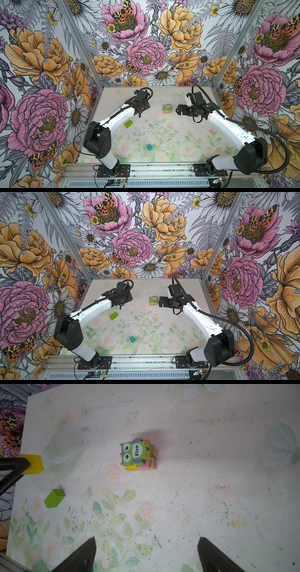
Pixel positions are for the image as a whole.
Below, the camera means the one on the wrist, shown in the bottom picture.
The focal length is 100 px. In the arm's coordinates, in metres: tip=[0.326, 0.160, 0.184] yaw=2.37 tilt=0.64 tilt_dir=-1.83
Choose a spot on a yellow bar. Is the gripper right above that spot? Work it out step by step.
Yellow bar: pixel (130, 466)
Going straight down, the gripper lands at: (170, 511)
Gap right in the picture ≈ -0.087 m
Gap up in the picture ≈ 0.099 m
Picture right, in the arm's axes = (cos(yaw), sin(yaw)) = (cos(2.37), sin(2.37)) = (-0.717, 0.697)
Picture up, in the arm's axes = (-sin(yaw), cos(yaw)) = (-0.697, -0.717)
Move = gap right × picture right + gap up × picture up = -0.087 × (-0.717, 0.697) + 0.099 × (-0.697, -0.717) = (-0.007, -0.132) m
Target = tip + move = (0.326, 0.160) + (-0.007, -0.132) = (0.319, 0.028) m
Length of the move = √((-0.007)² + (-0.132)²) = 0.132 m
Lined up (within 0.02 m)? 0.132 ≥ 0.02, so no
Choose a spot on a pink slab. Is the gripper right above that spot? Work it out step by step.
Pink slab: pixel (146, 464)
Going straight down, the gripper lands at: (170, 511)
Gap right in the picture ≈ -0.045 m
Gap up in the picture ≈ 0.102 m
Picture right, in the arm's axes = (cos(yaw), sin(yaw)) = (cos(2.37), sin(2.37)) = (-0.717, 0.697)
Picture up, in the arm's axes = (-sin(yaw), cos(yaw)) = (-0.697, -0.717)
Move = gap right × picture right + gap up × picture up = -0.045 × (-0.717, 0.697) + 0.102 × (-0.697, -0.717) = (-0.039, -0.104) m
Target = tip + move = (0.326, 0.160) + (-0.039, -0.104) = (0.287, 0.056) m
Length of the move = √((-0.039)² + (-0.104)²) = 0.111 m
Lined up (within 0.02 m)? 0.111 ≥ 0.02, so no
